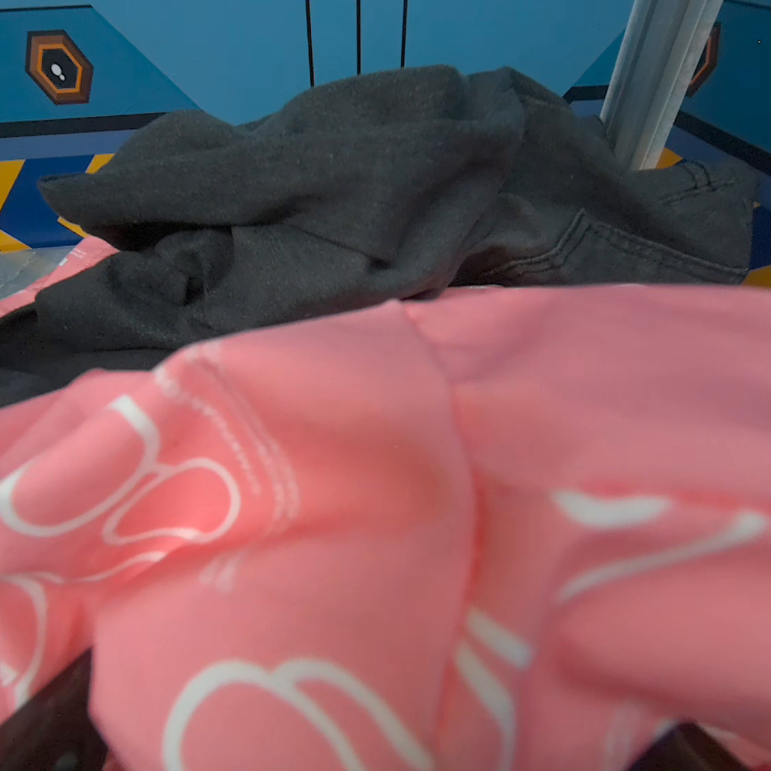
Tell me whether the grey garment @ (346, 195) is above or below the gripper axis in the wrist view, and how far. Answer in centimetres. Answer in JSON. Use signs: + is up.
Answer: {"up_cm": 7.5}
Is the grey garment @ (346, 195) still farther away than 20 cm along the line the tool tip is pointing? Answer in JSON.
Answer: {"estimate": false}
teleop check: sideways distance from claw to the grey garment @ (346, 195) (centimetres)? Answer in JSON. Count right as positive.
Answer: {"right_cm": 0.2}
